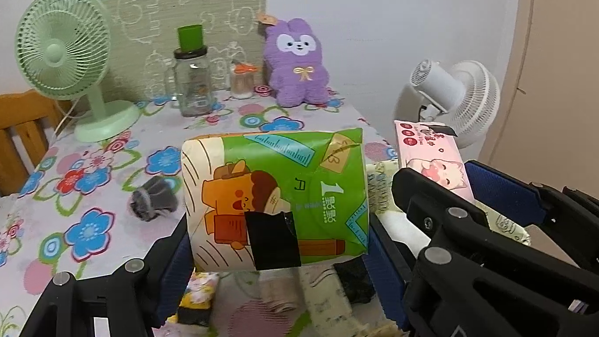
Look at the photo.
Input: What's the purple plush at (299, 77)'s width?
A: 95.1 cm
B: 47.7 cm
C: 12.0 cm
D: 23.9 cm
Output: C
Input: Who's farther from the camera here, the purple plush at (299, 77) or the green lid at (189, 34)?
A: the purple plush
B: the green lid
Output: A
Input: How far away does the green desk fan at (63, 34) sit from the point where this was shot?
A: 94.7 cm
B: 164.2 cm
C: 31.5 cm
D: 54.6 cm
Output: C
